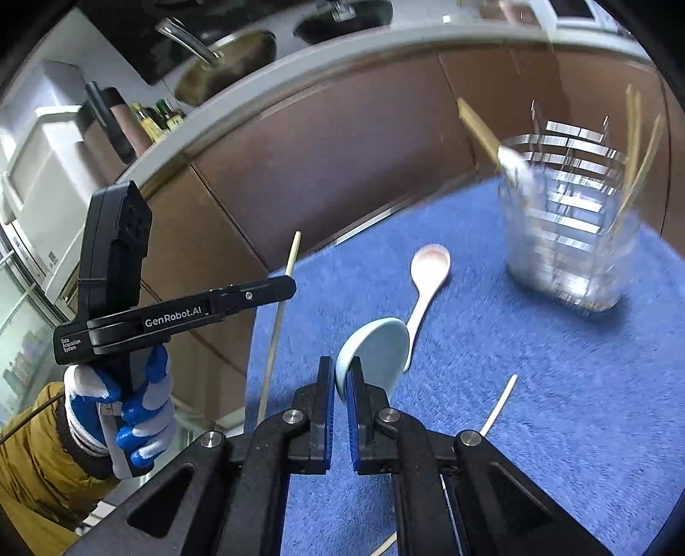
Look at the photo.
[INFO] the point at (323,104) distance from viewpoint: 38 centimetres.
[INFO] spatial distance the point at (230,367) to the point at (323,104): 66 centimetres.
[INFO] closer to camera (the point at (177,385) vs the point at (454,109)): The point at (454,109).
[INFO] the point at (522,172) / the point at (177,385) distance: 86 centimetres.
